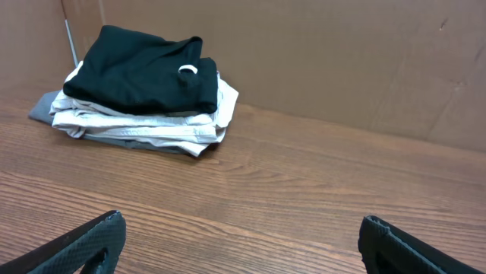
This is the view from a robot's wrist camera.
Please report the distance between the lens and the dark cloth at pixel (129,80).
Options: 715 mm | 387 mm | 209 mm
Answer: 387 mm
In the real world, how wide is the dark cloth at pixel (129,80)?
Options: 425 mm | 212 mm | 53 mm | 106 mm
Answer: 212 mm
